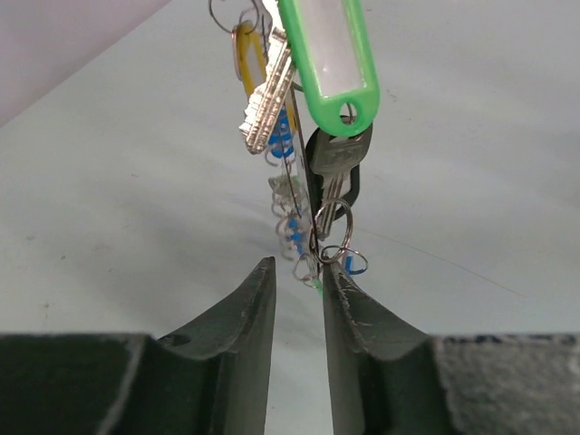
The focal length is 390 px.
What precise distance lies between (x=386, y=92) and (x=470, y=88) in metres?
0.088

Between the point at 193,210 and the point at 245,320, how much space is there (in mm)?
297

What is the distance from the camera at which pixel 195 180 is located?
15.50 inches

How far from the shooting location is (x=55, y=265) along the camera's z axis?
0.360m

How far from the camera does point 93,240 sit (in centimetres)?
37.0

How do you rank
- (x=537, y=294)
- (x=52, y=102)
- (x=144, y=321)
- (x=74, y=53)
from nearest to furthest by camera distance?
(x=537, y=294)
(x=144, y=321)
(x=52, y=102)
(x=74, y=53)

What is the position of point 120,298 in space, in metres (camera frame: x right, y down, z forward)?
(-0.140, 0.067, 0.327)

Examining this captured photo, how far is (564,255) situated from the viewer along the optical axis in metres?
0.286

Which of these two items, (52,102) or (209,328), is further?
(52,102)

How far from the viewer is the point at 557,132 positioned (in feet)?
1.160

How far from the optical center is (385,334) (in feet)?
0.255

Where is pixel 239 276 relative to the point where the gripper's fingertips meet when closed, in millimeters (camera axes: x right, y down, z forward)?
(-45, 29, 172)

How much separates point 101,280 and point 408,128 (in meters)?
0.320

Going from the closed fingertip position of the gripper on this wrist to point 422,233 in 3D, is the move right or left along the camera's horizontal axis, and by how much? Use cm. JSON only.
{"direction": "right", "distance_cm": 10.6}

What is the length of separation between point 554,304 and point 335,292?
0.786ft

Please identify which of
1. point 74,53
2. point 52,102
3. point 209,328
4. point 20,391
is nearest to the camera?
point 20,391

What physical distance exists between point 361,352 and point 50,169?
477 mm

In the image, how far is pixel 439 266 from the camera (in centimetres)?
29.7

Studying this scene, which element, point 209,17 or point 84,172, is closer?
point 84,172

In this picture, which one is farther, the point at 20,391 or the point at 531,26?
the point at 531,26

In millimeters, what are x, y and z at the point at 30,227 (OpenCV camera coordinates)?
(-257, 10, 393)

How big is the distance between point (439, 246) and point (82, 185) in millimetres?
361

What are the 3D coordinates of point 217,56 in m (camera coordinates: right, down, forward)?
(-0.095, -0.214, 0.522)

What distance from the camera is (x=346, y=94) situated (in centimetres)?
10.8

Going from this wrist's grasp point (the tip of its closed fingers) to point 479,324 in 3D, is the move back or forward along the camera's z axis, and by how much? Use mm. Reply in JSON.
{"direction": "forward", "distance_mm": 117}

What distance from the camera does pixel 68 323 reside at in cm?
32.2

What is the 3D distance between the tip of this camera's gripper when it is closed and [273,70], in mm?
72
